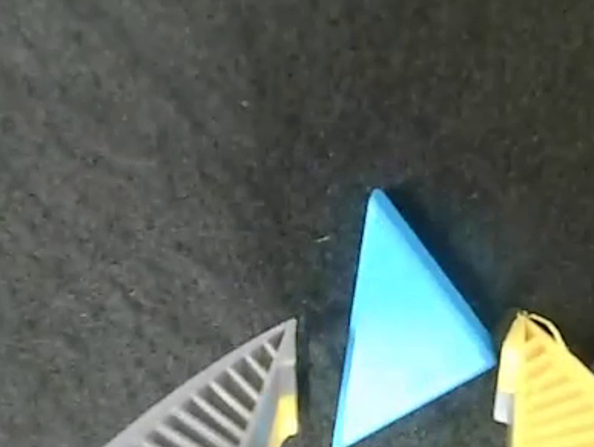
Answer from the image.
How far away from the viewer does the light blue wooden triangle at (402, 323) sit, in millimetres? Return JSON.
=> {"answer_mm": 109}
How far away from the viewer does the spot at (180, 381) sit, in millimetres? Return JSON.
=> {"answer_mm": 129}
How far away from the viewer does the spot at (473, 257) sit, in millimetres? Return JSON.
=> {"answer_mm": 107}
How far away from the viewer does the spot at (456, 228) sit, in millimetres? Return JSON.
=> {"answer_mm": 107}
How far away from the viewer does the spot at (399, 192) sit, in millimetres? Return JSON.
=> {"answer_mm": 108}
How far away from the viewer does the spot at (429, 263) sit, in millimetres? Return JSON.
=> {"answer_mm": 108}
